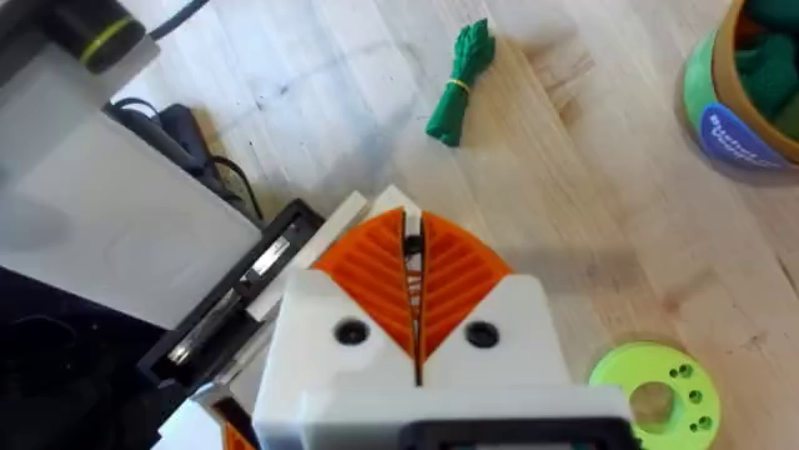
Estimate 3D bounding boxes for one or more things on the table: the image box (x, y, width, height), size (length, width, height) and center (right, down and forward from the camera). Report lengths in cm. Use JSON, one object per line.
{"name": "green string bundle", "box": [426, 19, 70, 127], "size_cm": [10.1, 3.0, 2.3], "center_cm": [5.1, -11.6, 37.4]}

